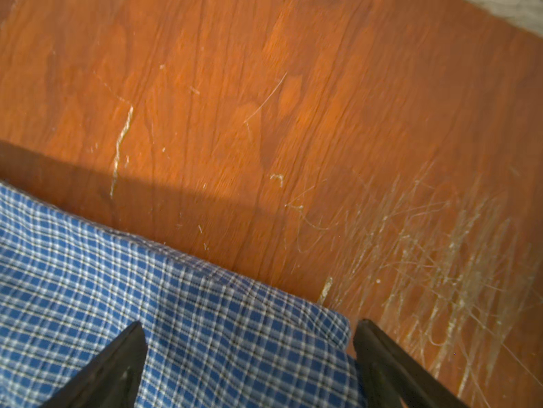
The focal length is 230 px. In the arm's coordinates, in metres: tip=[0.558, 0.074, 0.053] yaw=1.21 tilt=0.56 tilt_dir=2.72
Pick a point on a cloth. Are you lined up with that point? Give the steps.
Cloth: pixel (44, 281)
Spot straight below the gripper: (249, 304)
Error right in the image ≈ -0.107 m
Error up in the image ≈ 0.014 m
Image right, in the arm's axes = (cos(yaw), sin(yaw)) = (cos(1.21), sin(1.21)) = (0.353, 0.936)
Image up, in the arm's axes = (-sin(yaw), cos(yaw)) = (-0.936, 0.353)
Move = error right * image right + error up * image up = -0.107 * (0.353, 0.936) + 0.014 * (-0.936, 0.353) = (-0.051, -0.095) m
New position = tip + move = (0.558, 0.074) + (-0.051, -0.095) = (0.507, -0.021) m
Distance to move = sqrt((-0.051)^2 + (-0.095)^2) = 0.108 m
Lined up (within 0.02 m)? 0.108 >= 0.02, so no
